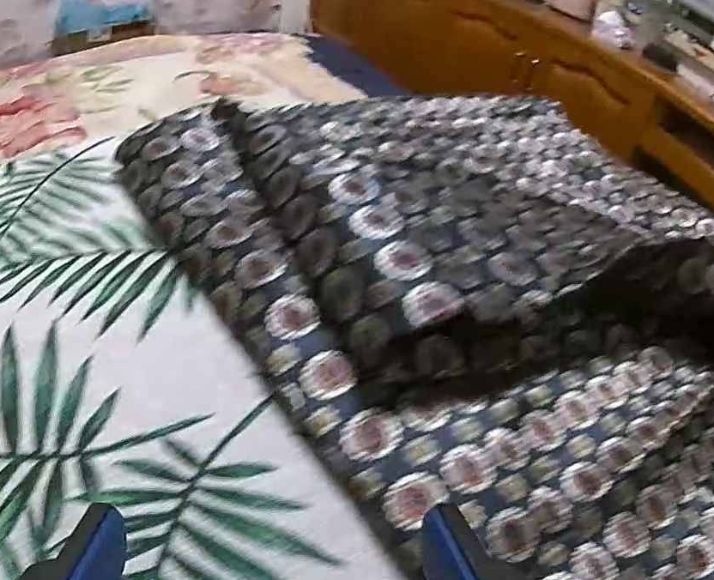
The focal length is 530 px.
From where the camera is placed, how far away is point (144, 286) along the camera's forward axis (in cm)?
19.9

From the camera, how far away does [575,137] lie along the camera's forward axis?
377 millimetres

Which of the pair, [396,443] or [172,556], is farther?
[396,443]

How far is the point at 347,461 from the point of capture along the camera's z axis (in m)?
0.157

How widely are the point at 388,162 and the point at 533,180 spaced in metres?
0.092

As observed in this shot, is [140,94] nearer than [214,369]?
No

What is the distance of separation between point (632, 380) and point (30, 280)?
251 mm

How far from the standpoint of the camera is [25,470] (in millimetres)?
131

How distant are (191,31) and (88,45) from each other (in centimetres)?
46.4

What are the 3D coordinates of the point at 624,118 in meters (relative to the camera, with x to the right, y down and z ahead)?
(0.682, -0.452, 1.174)

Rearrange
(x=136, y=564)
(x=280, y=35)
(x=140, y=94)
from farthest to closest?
1. (x=280, y=35)
2. (x=140, y=94)
3. (x=136, y=564)

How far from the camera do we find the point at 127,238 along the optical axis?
0.714ft

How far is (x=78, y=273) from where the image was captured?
197 millimetres

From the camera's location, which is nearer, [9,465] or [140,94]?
[9,465]

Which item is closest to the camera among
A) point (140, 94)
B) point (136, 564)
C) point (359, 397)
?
point (136, 564)

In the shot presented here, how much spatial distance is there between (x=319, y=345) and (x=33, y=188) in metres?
0.180

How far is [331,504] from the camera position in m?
0.149

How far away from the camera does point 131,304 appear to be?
0.625 ft

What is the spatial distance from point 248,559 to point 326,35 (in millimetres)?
2183

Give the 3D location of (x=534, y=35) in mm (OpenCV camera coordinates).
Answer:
(511, -721, 1308)

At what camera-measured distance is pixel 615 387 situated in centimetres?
19.1

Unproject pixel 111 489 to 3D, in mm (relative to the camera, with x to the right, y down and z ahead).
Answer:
(-72, 57, 135)

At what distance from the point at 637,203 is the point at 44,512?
0.362 metres
